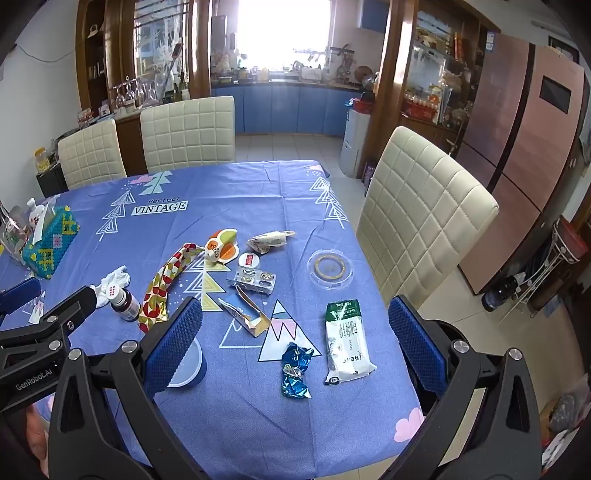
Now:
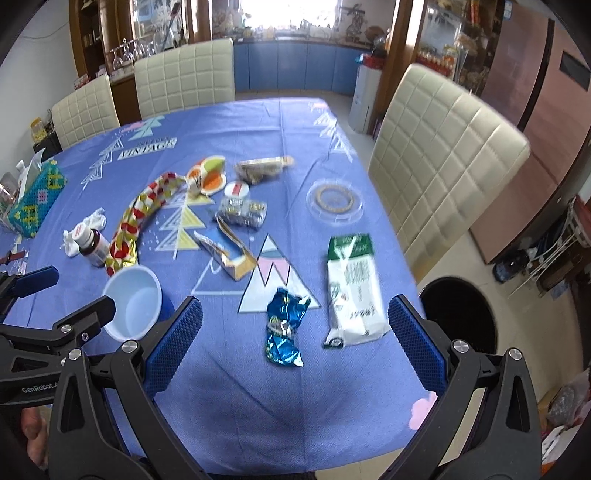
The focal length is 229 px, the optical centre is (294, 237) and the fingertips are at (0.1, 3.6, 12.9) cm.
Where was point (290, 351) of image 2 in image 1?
[301, 388]
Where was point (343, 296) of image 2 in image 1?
[338, 347]
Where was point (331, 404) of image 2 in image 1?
[332, 425]
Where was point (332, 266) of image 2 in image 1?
[330, 325]
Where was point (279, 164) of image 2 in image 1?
[283, 237]
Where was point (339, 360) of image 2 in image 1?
[336, 393]
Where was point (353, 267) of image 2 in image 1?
[345, 325]
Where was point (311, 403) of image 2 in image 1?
[317, 425]
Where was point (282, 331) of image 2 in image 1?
[294, 374]
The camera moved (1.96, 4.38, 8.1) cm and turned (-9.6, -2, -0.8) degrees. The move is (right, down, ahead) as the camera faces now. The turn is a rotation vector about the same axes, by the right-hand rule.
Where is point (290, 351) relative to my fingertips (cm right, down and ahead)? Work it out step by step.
In image 1: (301, 388)
Lens distortion: too large to triangulate
Estimated depth ≈ 19.6 cm
Right of the camera ≈ -0.4 cm
Down from the camera ≈ 10.8 cm
Offset = (right, down, depth) − fingertips = (-0.4, 10.8, 19.6) − (0.1, 3.6, 12.9) = (-0.5, 7.2, 6.7) cm
Is that point where the fingertips would close? no
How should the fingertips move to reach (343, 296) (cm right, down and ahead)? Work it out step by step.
In image 1: (338, 347)
Lens distortion: too large to triangulate
Estimated depth ≈ 22.9 cm
Right of the camera ≈ 5.1 cm
Down from the camera ≈ 6.2 cm
Offset = (right, down, depth) − fingertips = (5.1, 6.2, 22.9) − (0.1, 3.6, 12.9) = (5.0, 2.6, 10.0) cm
Is that point where the fingertips would close? no
